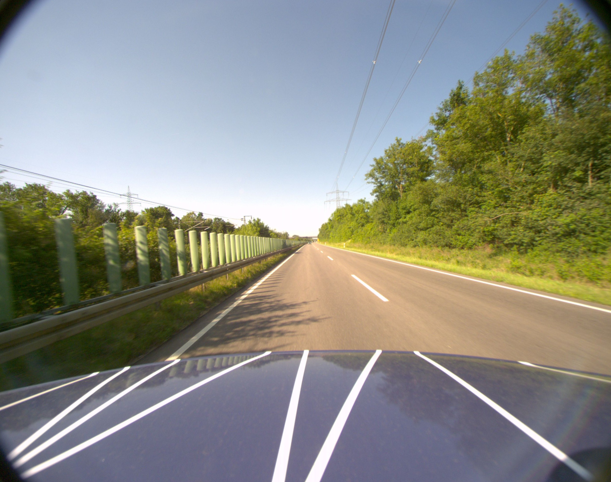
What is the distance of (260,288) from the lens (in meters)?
7.80

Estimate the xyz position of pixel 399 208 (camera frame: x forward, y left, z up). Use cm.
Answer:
(2739, -1184, 442)

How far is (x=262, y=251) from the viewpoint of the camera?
611 inches

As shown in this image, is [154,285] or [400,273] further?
[400,273]

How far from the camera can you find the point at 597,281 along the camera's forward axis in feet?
19.7

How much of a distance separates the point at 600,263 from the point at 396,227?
62.2 feet

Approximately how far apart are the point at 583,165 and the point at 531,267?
163 inches

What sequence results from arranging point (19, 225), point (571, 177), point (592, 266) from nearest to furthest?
point (19, 225), point (592, 266), point (571, 177)

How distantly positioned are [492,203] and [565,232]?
173 inches

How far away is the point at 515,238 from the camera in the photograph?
9716 mm

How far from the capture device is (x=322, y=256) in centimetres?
2254

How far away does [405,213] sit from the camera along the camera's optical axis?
24728mm

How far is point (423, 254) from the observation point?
16.3m

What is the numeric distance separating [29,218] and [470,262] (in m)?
15.7

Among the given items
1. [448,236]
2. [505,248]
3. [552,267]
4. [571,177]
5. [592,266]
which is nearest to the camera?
[592,266]

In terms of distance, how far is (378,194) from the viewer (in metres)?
29.9

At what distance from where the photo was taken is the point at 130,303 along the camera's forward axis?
4.09 meters

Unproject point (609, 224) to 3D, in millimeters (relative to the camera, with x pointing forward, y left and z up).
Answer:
(7082, -9987, 619)

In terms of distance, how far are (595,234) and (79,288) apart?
15.4 meters

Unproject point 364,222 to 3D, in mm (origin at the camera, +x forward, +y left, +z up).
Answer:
(47607, -12833, 4564)

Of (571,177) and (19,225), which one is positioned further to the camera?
(571,177)

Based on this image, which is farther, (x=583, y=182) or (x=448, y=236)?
(x=448, y=236)

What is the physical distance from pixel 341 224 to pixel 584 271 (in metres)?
65.6
